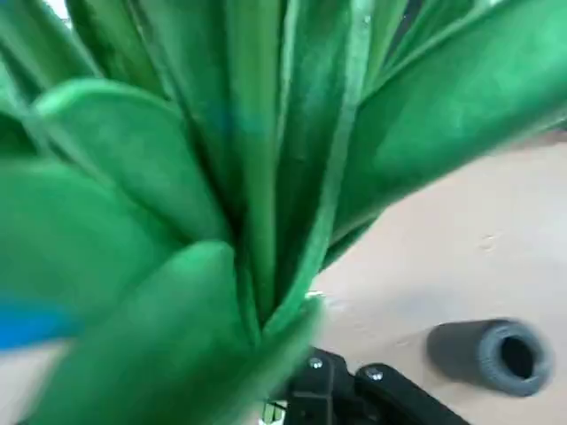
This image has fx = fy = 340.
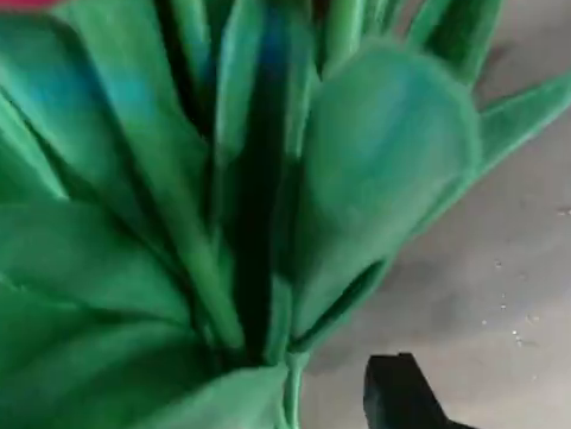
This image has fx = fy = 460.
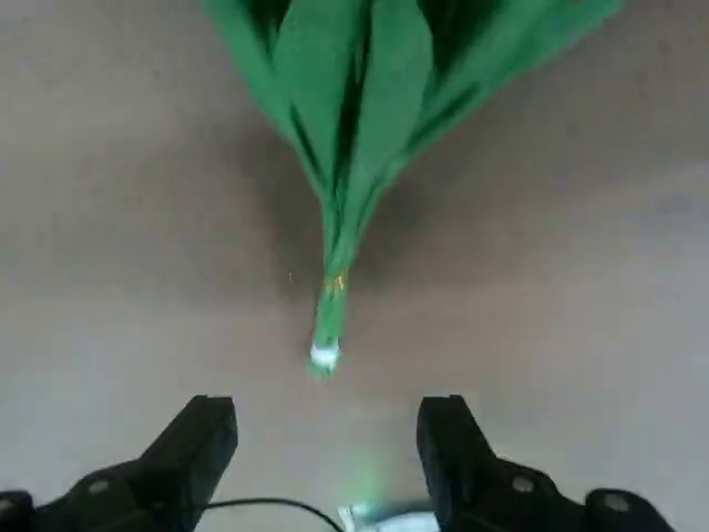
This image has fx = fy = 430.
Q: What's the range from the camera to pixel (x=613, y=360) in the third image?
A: 31.2 centimeters
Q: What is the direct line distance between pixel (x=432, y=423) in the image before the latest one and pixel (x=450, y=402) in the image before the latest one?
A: 10.5 centimeters
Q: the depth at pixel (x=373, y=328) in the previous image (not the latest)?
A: 16.7 centimeters
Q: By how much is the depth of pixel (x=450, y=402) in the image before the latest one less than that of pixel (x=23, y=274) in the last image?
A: 5.9 centimeters
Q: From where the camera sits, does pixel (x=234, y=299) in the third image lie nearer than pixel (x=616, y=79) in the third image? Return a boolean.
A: false
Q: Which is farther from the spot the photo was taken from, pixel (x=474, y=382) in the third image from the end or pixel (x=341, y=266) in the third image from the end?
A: pixel (x=341, y=266) in the third image from the end
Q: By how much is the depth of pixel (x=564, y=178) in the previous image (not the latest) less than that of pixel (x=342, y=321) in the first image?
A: 50.1 centimeters
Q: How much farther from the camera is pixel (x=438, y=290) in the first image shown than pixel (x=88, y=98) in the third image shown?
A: 46.5 centimeters
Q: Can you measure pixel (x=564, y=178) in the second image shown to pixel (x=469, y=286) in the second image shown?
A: 4.7 centimeters
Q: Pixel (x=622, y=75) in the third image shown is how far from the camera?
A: 17.9 centimeters
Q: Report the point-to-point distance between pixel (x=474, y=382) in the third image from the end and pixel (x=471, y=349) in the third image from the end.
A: 4.9 centimeters
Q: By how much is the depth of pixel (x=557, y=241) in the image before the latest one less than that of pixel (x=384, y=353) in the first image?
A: 46.7 centimeters
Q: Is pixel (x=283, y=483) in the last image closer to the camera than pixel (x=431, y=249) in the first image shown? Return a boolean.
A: true
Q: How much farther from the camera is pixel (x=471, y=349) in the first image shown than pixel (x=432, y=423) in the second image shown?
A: 33.3 centimeters
